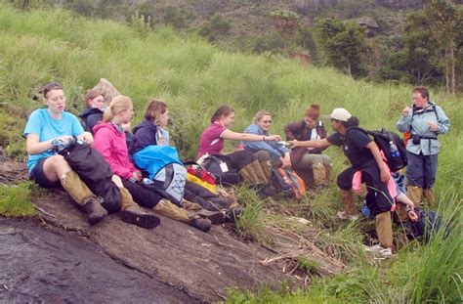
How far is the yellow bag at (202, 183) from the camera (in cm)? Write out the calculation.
Opposite edges: (187, 175), (216, 190)
Actual size ~ 35.8 cm
Apparent size = sqrt((216 - 187)**2 + (190 - 175)**2) = 33 px
Focal length ~ 580 px
Distance = focal length * actual size / apparent size = 580 * 35.8 / 33 = 629.2 cm
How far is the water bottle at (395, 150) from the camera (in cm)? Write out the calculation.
Opposite edges: (391, 140), (395, 157)
Actual size ~ 19.1 cm
Apparent size = sqrt((395 - 391)**2 + (157 - 140)**2) = 17 px
Distance = focal length * actual size / apparent size = 580 * 19.1 / 17 = 651.6 cm
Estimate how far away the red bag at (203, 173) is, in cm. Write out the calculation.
Opposite edges: (186, 167), (215, 181)
Actual size ~ 36.8 cm
Apparent size = sqrt((215 - 186)**2 + (181 - 167)**2) = 32 px
Distance = focal length * actual size / apparent size = 580 * 36.8 / 32 = 667.0 cm
